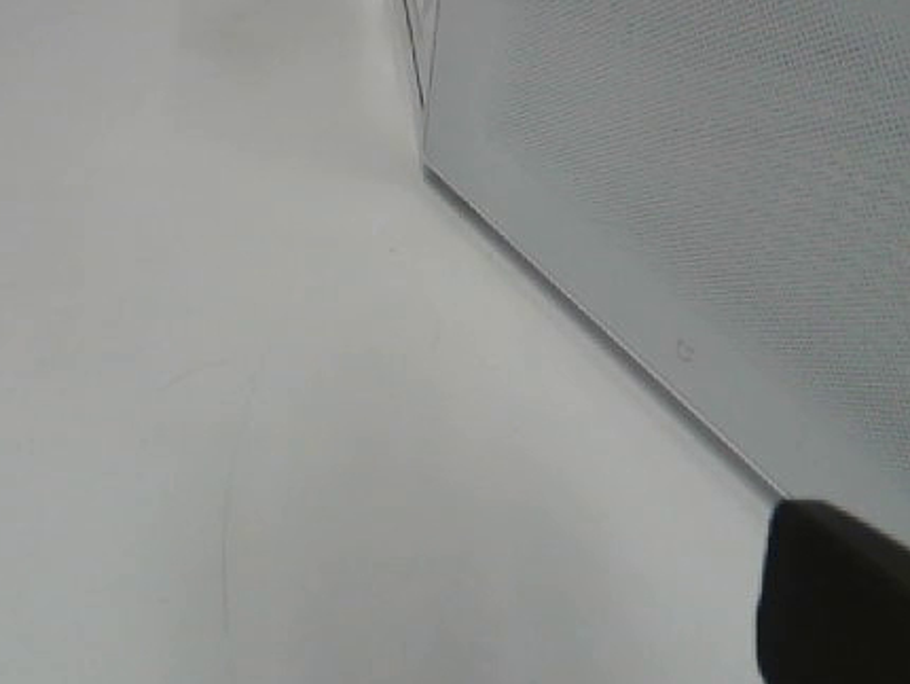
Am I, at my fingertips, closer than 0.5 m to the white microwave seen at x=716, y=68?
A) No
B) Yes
B
